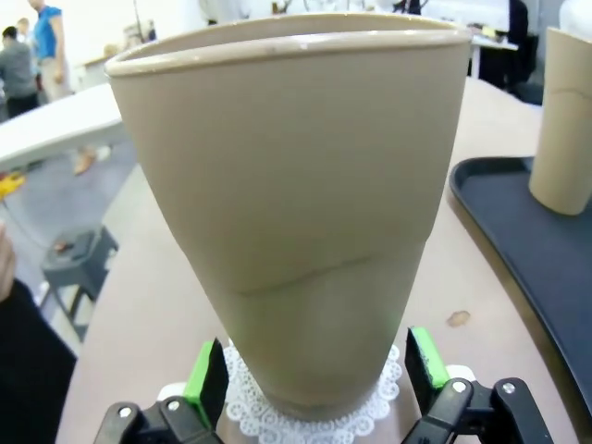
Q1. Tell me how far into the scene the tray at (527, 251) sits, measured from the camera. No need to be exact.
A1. Around 8 in.

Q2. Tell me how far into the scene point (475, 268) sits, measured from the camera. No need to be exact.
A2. Around 8 in.

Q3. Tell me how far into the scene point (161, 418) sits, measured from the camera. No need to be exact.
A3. Around 3 in.

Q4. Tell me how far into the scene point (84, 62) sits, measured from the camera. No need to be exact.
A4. Around 127 in.

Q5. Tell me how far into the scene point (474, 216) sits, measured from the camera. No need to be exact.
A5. Around 9 in.

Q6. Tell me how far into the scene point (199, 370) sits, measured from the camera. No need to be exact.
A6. Around 4 in.

